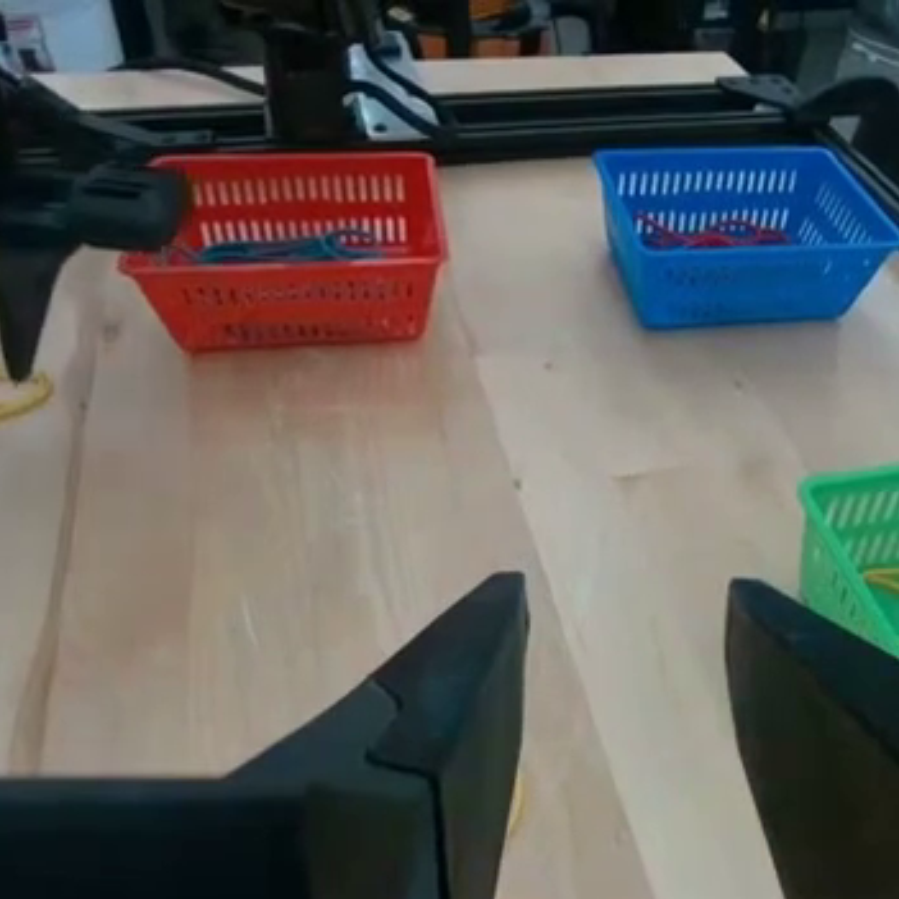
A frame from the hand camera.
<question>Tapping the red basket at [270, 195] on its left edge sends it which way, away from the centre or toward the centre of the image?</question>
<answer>toward the centre</answer>
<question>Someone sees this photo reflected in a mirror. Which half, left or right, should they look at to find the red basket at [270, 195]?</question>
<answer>right</answer>
